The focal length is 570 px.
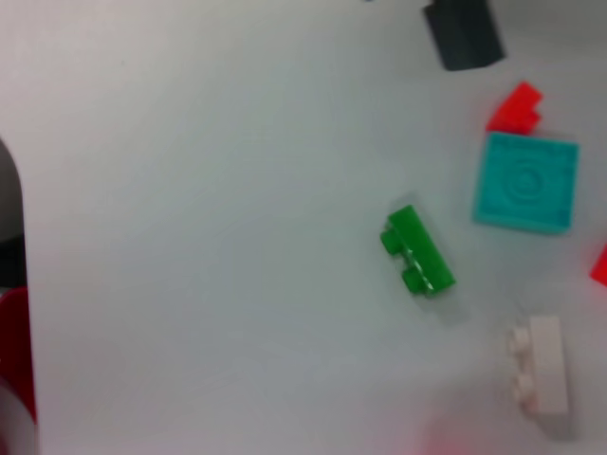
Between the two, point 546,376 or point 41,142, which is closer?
point 546,376

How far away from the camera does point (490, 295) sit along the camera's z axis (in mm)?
206

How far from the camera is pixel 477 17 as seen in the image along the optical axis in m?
0.205

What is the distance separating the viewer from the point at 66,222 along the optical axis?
0.722ft

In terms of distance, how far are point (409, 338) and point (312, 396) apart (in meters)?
0.040

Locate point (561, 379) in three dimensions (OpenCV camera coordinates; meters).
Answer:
(0.083, 0.049, 0.191)

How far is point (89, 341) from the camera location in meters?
0.211

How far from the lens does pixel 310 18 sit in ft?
0.756

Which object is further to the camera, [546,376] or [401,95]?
[401,95]

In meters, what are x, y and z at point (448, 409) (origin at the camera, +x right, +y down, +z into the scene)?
(0.048, 0.062, 0.200)

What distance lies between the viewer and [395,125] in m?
0.220

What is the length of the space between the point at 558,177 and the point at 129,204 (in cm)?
15.7

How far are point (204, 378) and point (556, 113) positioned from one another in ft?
0.533

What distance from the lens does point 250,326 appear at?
20.9 centimetres

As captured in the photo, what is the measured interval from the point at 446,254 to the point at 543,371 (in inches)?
1.98

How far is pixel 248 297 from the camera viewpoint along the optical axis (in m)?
0.211

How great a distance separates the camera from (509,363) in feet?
0.662

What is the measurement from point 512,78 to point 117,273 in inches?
6.56

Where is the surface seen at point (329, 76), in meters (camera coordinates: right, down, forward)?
(0.008, -0.060, 0.225)

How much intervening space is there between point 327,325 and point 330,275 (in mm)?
18

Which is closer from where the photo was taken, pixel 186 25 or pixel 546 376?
pixel 546 376
